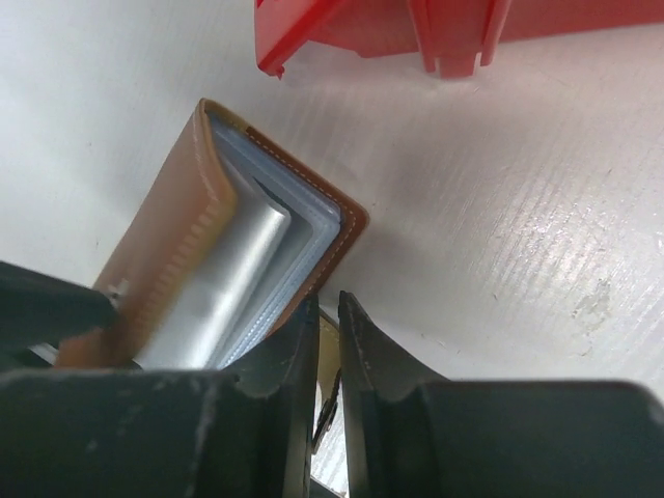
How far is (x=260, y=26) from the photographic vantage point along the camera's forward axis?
10.9 centimetres

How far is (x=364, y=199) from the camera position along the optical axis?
0.477ft

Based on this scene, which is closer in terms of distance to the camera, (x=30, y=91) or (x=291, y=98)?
(x=291, y=98)

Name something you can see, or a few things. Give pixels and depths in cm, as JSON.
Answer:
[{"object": "pale sleeves", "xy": [316, 222], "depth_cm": 13.7}, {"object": "silvery card", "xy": [244, 274], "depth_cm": 11.9}]

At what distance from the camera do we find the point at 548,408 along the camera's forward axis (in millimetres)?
32

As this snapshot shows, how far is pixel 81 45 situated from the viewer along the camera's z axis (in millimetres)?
168

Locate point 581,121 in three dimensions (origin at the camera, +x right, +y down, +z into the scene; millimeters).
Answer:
(76, -41, 123)

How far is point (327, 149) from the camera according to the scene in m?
0.146

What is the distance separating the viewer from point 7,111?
0.184 meters

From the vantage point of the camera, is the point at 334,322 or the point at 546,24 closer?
the point at 546,24

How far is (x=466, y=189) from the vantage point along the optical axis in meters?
0.135

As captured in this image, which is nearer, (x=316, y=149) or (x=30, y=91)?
(x=316, y=149)

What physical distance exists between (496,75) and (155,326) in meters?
0.126

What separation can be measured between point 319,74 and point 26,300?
4.38 inches

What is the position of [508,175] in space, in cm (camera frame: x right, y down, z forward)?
(5.7, -2.6, 13.1)

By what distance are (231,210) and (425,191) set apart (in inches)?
2.91

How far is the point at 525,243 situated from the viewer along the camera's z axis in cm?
13.3

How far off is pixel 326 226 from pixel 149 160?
0.085 m
